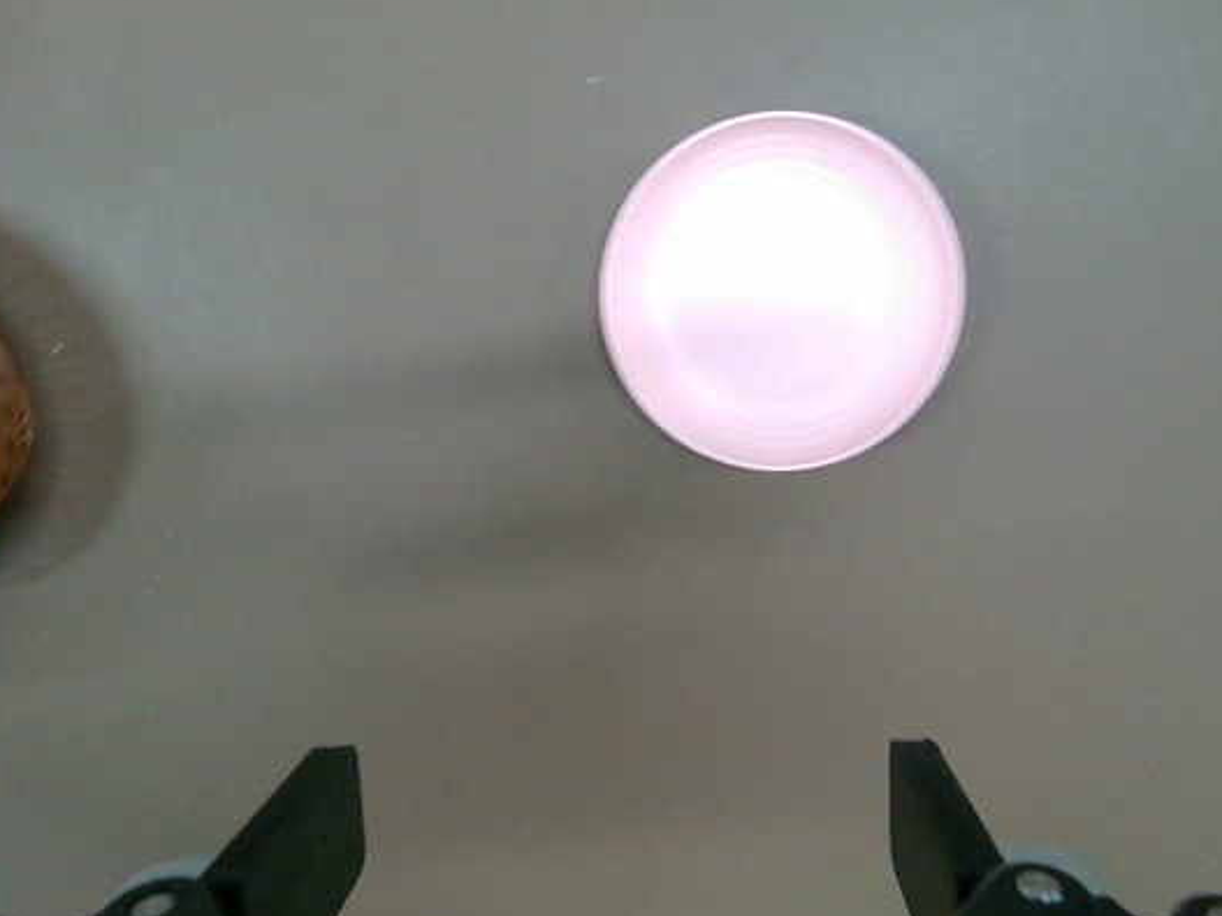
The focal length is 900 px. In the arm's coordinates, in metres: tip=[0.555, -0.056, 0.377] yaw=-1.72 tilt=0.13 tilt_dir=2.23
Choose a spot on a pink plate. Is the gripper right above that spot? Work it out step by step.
Pink plate: pixel (780, 288)
Going straight down, the gripper lands at: (718, 397)
Gap right in the picture ≈ 0.035 m
Gap up in the picture ≈ 0.063 m
Picture right, in the arm's axes = (cos(yaw), sin(yaw)) = (cos(-1.72), sin(-1.72)) = (-0.149, -0.989)
Picture up, in the arm's axes = (-sin(yaw), cos(yaw)) = (0.989, -0.149)
Move = gap right · picture right + gap up · picture up = 0.035 · (-0.149, -0.989) + 0.063 · (0.989, -0.149) = (0.057, -0.044) m
Goal = tip + move = (0.555, -0.056) + (0.057, -0.044) = (0.612, -0.100) m
Length of the move = √(0.057² + (-0.044)²) = 0.072 m
Lined up (within 0.02 m)? 0.072 ≥ 0.02, so no
